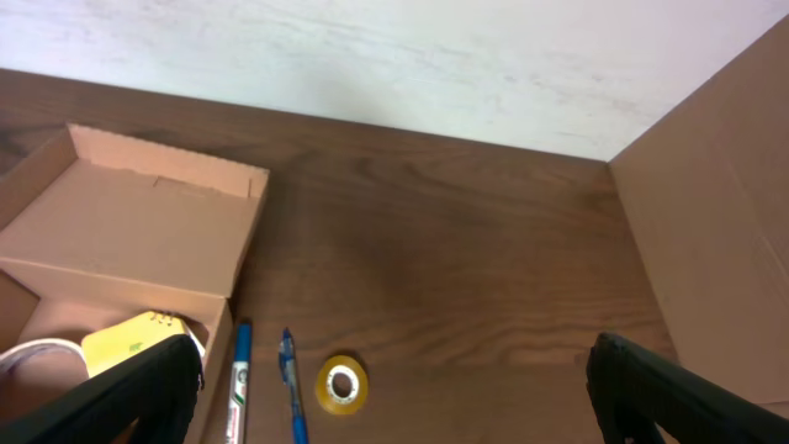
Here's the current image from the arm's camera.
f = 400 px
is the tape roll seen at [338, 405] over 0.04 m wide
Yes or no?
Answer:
Yes
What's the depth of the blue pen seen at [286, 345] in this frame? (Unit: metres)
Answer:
Roughly 0.430 m
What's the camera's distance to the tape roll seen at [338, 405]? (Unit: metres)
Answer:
Roughly 0.408 m
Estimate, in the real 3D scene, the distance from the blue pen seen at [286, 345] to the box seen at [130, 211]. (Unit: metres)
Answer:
Roughly 0.205 m
